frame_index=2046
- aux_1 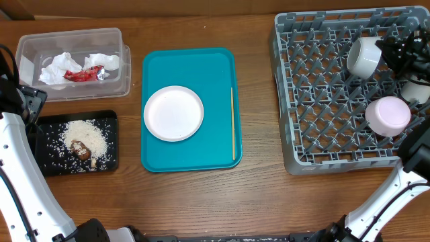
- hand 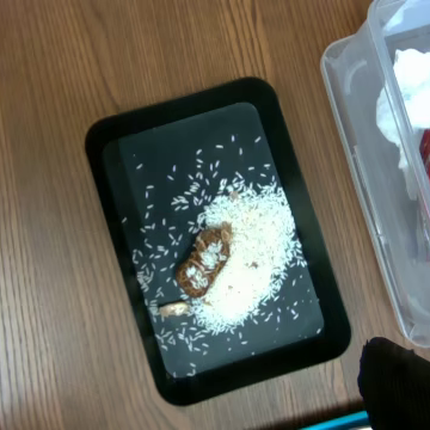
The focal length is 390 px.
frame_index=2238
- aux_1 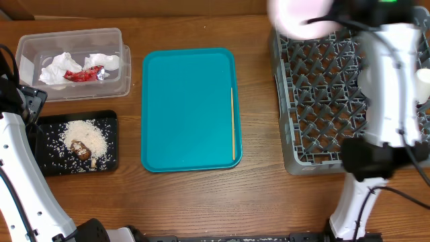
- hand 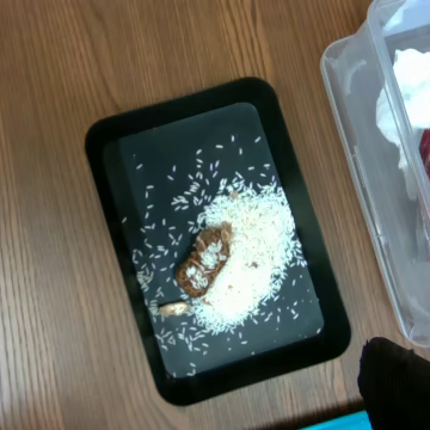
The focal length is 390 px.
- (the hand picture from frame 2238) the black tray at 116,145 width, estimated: 199 mm
